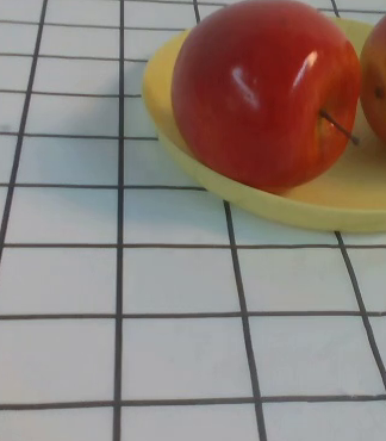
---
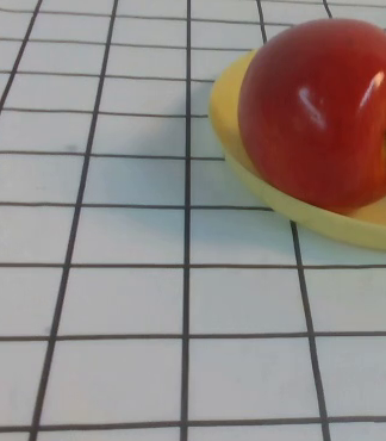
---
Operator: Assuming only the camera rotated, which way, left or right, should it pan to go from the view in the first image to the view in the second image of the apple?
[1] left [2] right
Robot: [1]
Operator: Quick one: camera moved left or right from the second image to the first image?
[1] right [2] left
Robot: [1]
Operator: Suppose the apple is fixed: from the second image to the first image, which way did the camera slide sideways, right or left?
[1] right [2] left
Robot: [1]
